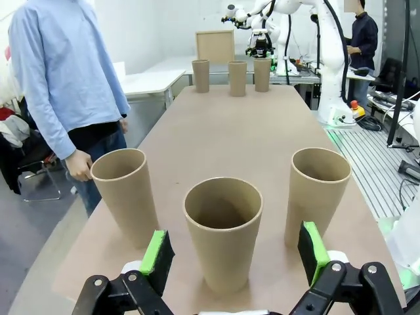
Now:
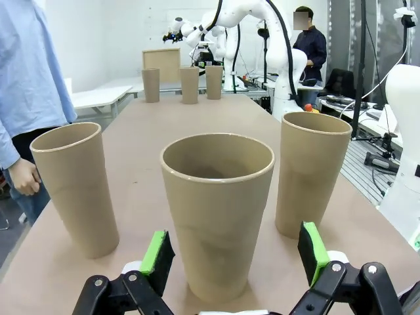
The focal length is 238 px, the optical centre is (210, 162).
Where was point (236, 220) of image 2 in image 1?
[229, 250]
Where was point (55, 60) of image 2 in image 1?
[107, 58]
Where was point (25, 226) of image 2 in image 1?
[76, 197]
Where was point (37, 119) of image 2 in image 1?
[91, 115]
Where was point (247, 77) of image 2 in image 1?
[301, 61]
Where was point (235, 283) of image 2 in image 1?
[235, 284]
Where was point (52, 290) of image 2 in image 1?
[104, 271]
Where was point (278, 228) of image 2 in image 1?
[285, 240]
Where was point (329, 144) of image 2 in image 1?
[324, 189]
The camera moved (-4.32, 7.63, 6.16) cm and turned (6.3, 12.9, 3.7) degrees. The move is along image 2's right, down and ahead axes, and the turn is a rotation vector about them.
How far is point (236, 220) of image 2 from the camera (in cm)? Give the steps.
Match in image 1: (229, 250)
Lens distortion: too large to triangulate
Depth by eye: about 16.1 cm
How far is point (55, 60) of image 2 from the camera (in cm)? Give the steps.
Match in image 1: (107, 58)
Lens distortion: too large to triangulate
Depth by eye: about 67.3 cm
